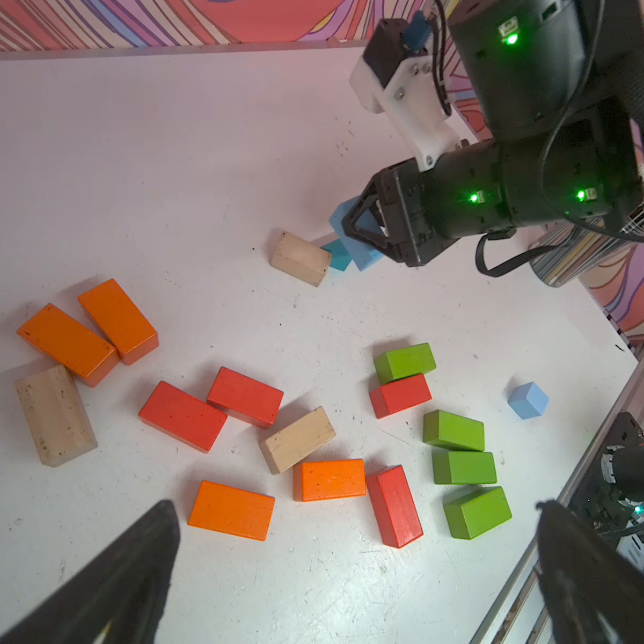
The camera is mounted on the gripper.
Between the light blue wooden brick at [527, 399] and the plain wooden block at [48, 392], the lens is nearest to the plain wooden block.
